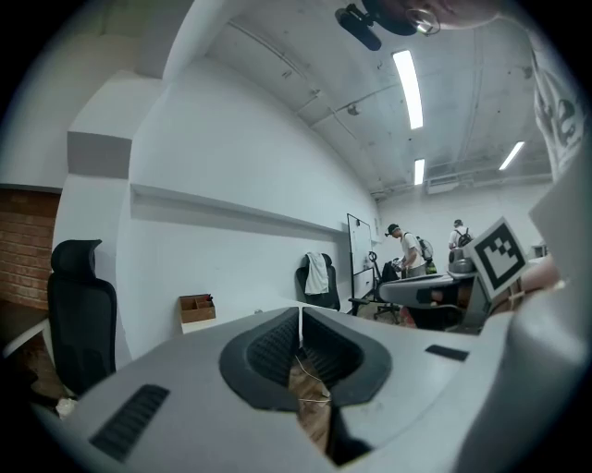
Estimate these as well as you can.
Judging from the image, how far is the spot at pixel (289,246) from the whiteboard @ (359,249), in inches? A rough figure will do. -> 53
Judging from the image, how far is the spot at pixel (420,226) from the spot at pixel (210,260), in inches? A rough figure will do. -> 220
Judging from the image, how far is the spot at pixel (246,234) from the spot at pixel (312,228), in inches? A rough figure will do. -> 37
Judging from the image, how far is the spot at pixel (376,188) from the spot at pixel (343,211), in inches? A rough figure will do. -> 114
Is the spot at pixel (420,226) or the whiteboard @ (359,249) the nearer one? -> whiteboard @ (359,249)
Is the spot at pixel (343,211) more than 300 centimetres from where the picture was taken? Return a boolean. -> false
